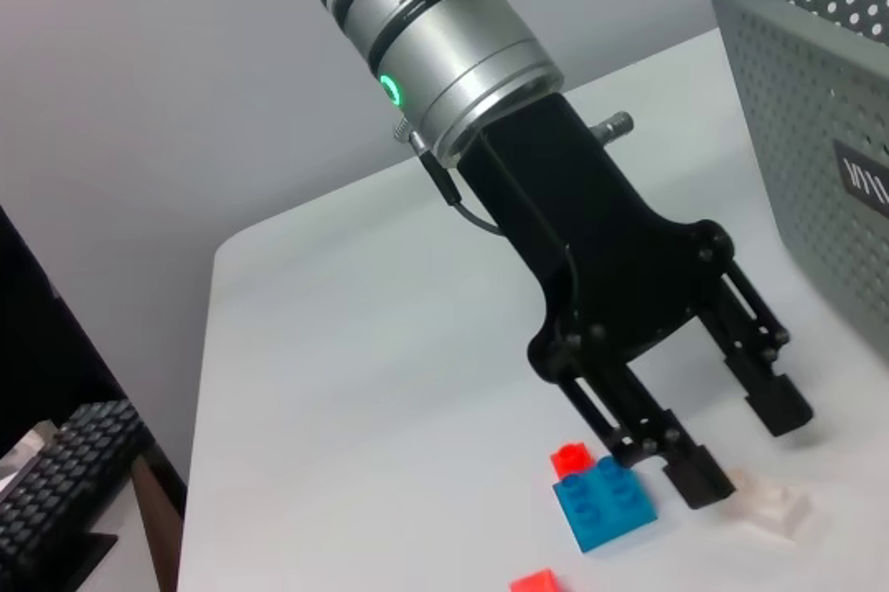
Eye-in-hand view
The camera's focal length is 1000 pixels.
Query: Please work out how wide the blue block at 604,502 is. Answer in a sentence.
Result: I'd estimate 3.2 centimetres.
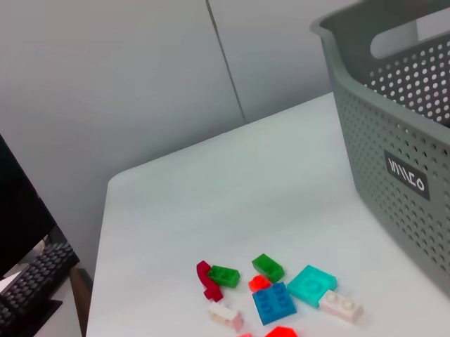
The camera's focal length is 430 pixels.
Query: Please work out how wide the green block at 264,265 is. Answer in a sentence.
Result: I'd estimate 1.7 centimetres.
